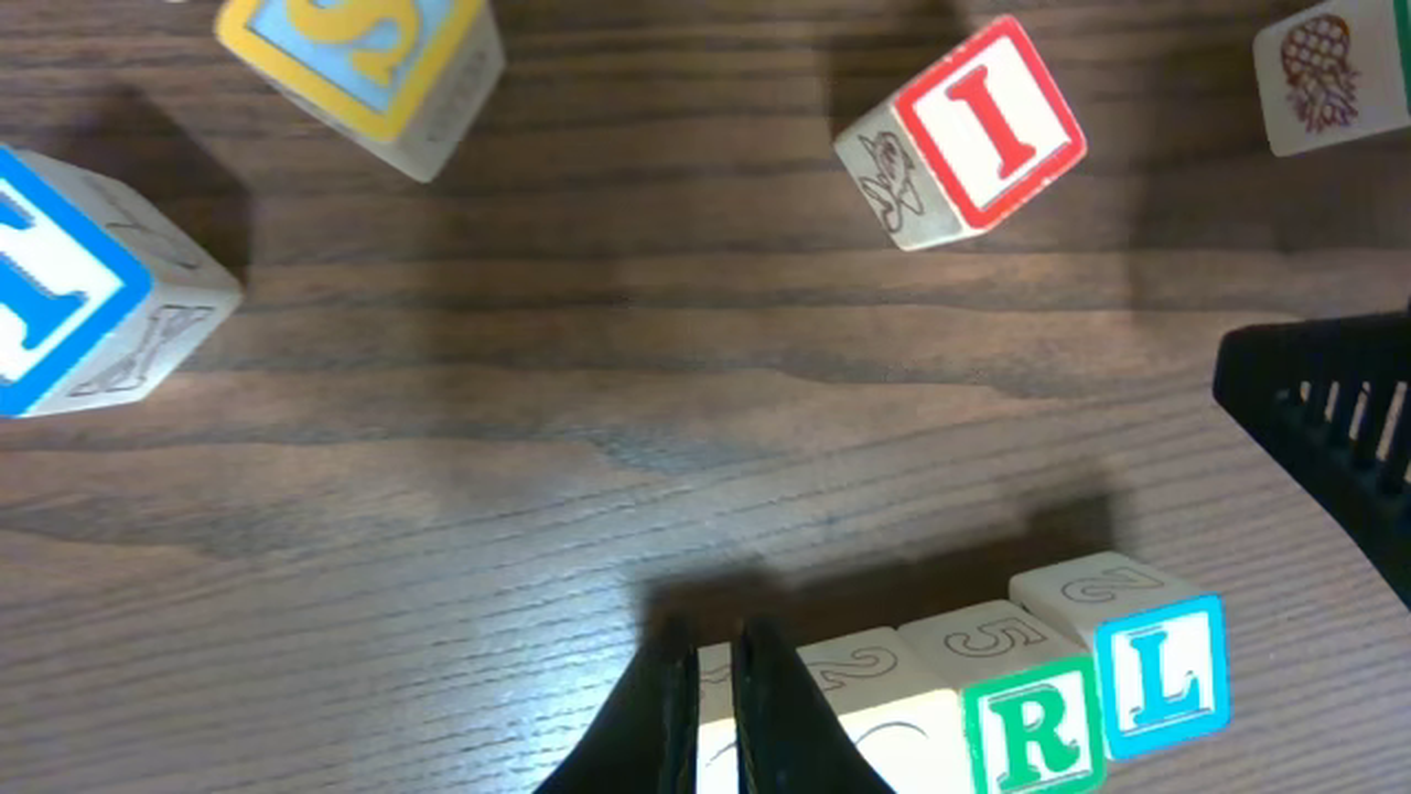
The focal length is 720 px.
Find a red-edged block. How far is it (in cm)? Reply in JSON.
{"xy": [973, 135], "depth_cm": 12.9}
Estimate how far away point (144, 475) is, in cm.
13.7
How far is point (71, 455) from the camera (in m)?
0.134
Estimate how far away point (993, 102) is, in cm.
12.9
